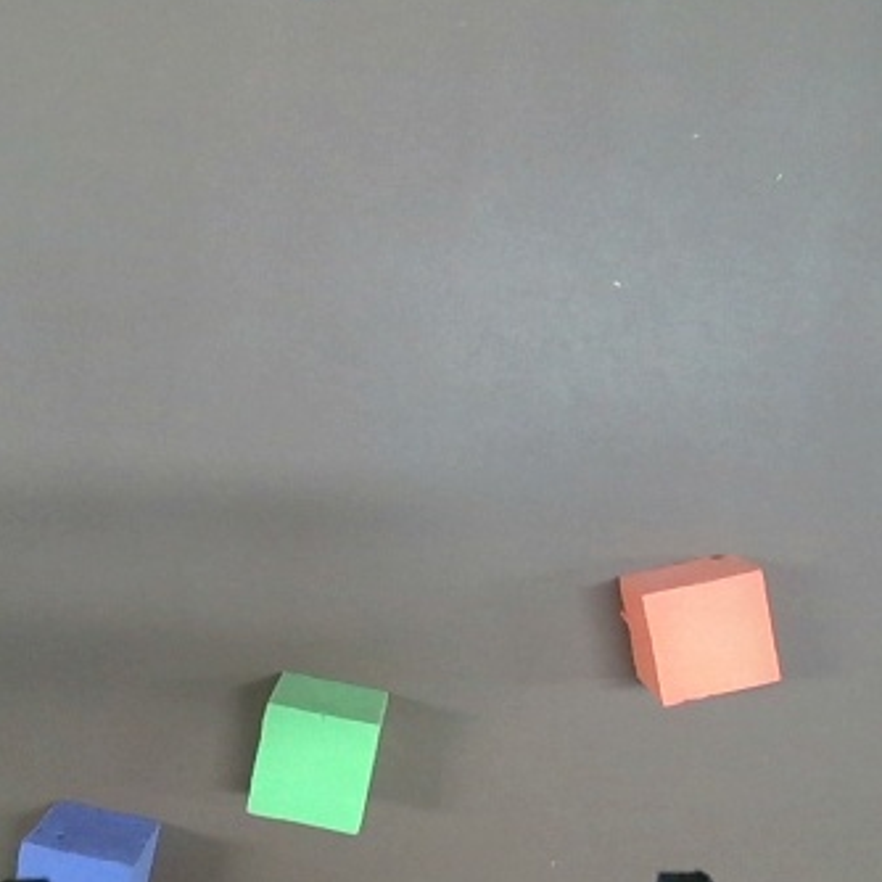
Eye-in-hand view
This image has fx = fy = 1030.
distance between the orange cube @ column 698, row 616 and the blue block @ column 93, row 854 ... 33.2 cm
width (the green cube @ column 318, row 751) ... 5.9 cm
